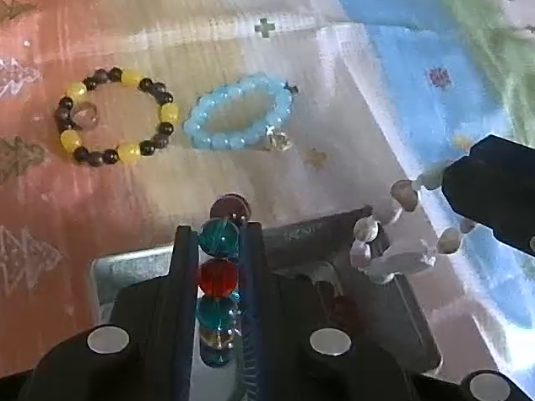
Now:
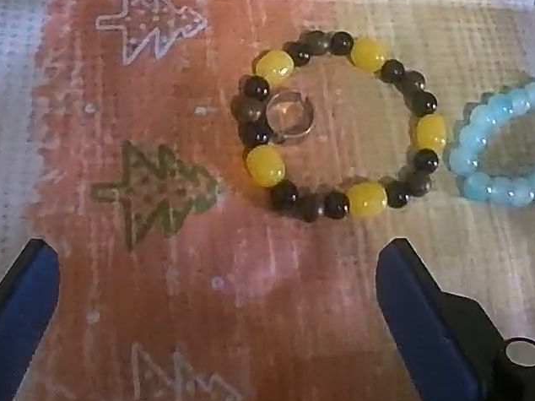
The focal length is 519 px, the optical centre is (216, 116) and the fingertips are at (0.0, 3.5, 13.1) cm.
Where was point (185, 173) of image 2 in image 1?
[27, 147]
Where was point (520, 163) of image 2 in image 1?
[236, 125]
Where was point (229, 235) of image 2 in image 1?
[50, 175]
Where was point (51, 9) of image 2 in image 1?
out of view
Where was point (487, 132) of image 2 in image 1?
[209, 110]
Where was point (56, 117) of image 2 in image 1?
out of view
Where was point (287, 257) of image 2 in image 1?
[84, 184]
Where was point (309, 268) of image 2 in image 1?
[97, 189]
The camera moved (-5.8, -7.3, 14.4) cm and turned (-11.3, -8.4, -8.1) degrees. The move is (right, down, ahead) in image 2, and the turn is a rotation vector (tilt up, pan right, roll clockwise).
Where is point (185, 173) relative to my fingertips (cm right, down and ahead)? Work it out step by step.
In image 1: (27, 147)
Lens distortion: small
With the camera's turn undone = (27, 147) rotated by (11.3, 8.4, 8.1) degrees = (112, 24)
Disparity in y = 24 - 173 = -149 px
Pixels from centre = 24 - 116 = -92 px
Depth = (focal length × move down - pixels from centre × move ahead) / disparity = (519 × (-7.3) - (-92) × 14.4) / (-149) = (-3788.7 - (-1324.8)) / (-149) = -2463.9 / (-149) = 16.5 cm
Right of the camera = (x - centre x) × depth / focal length = (185 - 216) × 16.5 / 519 = -1.0 cm
Down from the camera = (y - centre y) × depth / focal length = (173 - 116) × 16.5 / 519 = 1.8 cm
Offset = (right, down, depth) - fingertips = (-1.0, 1.8, 16.5) - (0.0, 3.5, 13.1) = (-1.0, -1.7, 3.4) cm
Would closing now pinch that exact spot? no
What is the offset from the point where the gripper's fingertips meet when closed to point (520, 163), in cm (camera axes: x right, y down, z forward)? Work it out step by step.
In image 1: (236, 125)
Lens distortion: too large to triangulate
Estimated depth ≈ 18.3 cm
Right of the camera ≈ 12.2 cm
Down from the camera ≈ 1.9 cm
Offset = (right, down, depth) - fingertips = (12.2, 1.9, 18.3) - (0.0, 3.5, 13.1) = (12.2, -1.6, 5.2) cm
Would closing now pinch that exact spot? no
